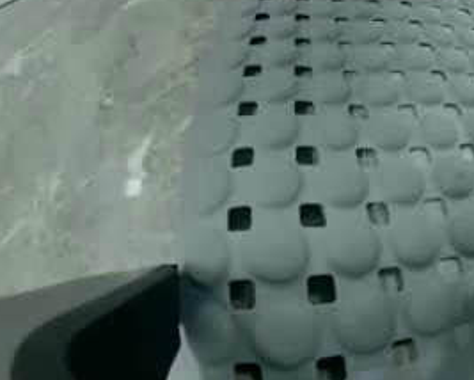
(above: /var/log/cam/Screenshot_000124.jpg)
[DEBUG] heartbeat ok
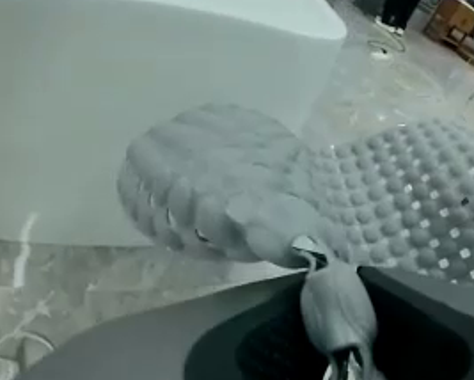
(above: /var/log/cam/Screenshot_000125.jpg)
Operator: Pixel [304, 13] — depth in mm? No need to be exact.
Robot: roughly 314 mm
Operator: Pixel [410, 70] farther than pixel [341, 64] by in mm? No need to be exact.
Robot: roughly 288 mm
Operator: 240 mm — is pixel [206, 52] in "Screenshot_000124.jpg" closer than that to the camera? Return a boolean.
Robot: true
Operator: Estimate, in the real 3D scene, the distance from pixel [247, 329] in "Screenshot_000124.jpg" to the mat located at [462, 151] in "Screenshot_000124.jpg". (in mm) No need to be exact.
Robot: roughly 128 mm
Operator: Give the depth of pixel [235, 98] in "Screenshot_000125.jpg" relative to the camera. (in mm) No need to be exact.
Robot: roughly 357 mm
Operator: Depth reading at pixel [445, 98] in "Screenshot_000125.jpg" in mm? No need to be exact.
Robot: roughly 1597 mm
